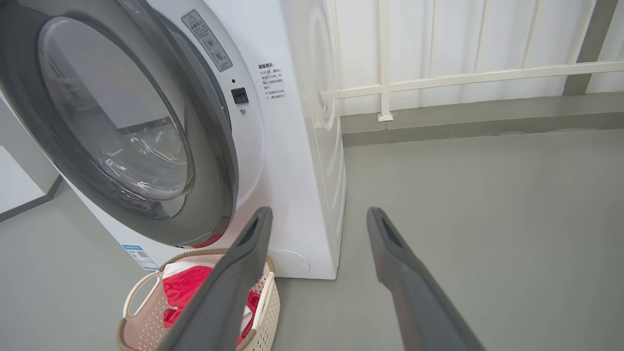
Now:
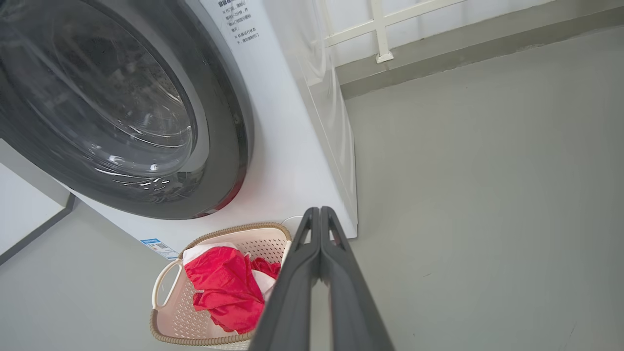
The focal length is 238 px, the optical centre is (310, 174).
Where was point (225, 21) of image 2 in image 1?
[261, 80]
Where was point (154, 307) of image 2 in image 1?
[124, 316]
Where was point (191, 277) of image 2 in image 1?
[167, 291]
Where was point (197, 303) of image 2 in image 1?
[167, 319]
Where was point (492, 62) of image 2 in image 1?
[478, 140]
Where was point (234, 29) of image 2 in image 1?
[266, 87]
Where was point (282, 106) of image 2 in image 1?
[292, 153]
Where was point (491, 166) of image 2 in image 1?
[465, 235]
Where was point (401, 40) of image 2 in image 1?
[402, 105]
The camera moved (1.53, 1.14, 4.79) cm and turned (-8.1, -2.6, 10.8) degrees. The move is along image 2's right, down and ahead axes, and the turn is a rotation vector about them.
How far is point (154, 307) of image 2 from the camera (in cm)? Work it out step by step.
In image 1: (124, 316)
Lens distortion: too large to triangulate
Depth ≈ 45.7 cm
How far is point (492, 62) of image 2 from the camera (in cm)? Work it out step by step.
In image 1: (478, 140)
Lens distortion: small
Corrected for the turn = (478, 140) rotated by (8.1, 2.6, -10.8) degrees = (489, 68)
Disparity in y = 68 - 62 = 6 px, too small to triangulate
Depth ≈ 90.0 cm
